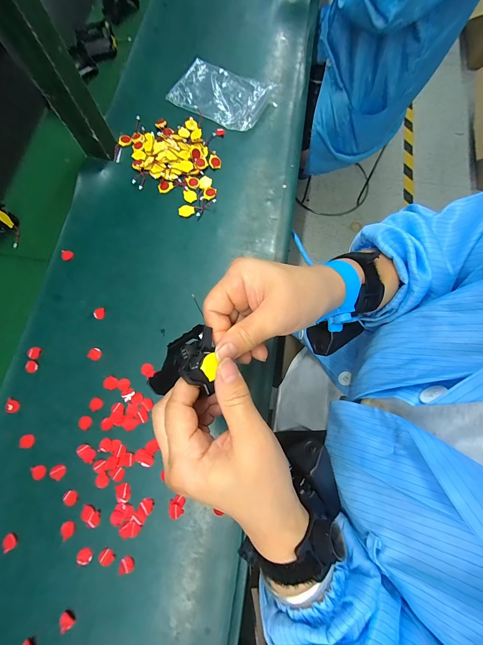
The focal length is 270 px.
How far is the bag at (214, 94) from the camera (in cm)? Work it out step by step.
Opposite edges: (183, 74), (276, 106)
Real size ~ 17.9 cm
Apparent size = sqrt((276 - 183)**2 + (106 - 74)**2) = 98 px
Depth = focal length * real size / apparent size = 270 * 17.9 / 98 = 49.3 cm
